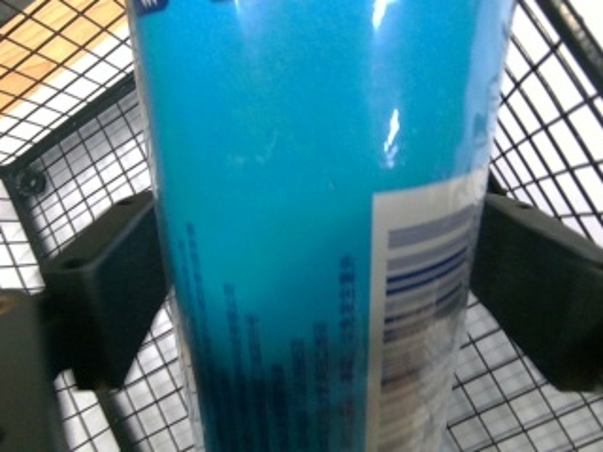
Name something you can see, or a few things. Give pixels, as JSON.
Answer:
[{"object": "tall glossy blue cylindrical can", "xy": [317, 226]}]

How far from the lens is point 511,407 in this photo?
15.9cm

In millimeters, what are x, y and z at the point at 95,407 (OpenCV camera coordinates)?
(-96, 85, 187)

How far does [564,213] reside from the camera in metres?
0.158

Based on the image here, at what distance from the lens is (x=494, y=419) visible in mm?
160

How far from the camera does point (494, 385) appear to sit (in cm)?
16.1

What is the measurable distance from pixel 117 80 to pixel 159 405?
155mm

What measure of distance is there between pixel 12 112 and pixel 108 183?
6.0cm

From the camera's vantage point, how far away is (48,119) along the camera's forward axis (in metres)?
0.199

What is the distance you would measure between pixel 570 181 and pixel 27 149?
0.811ft

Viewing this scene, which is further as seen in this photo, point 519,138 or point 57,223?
point 57,223

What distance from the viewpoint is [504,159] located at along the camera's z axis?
0.163 metres

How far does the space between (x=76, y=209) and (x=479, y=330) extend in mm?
192

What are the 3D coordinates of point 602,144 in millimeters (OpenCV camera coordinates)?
(114, -31, 157)

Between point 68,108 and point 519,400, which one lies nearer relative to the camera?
point 519,400

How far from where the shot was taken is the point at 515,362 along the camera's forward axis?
15.9cm

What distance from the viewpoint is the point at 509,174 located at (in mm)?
163
